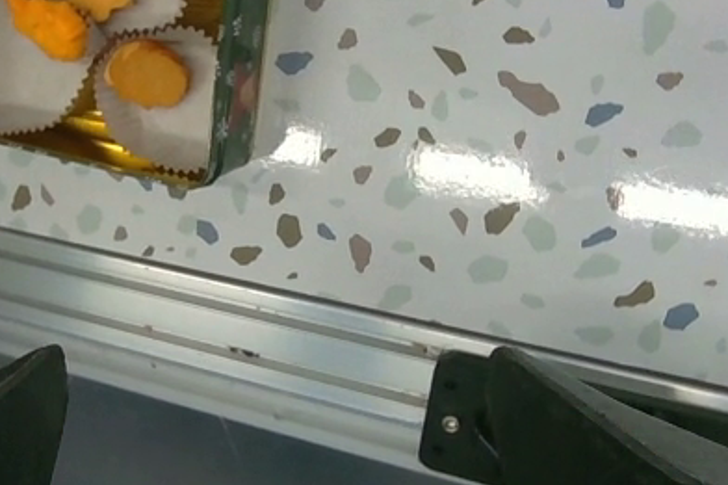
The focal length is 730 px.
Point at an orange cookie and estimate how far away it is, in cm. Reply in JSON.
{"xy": [145, 75], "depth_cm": 36.7}
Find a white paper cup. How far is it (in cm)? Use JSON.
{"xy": [17, 90], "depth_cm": 41.7}
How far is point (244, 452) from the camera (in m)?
0.454
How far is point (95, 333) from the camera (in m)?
0.467
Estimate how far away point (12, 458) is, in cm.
11.8
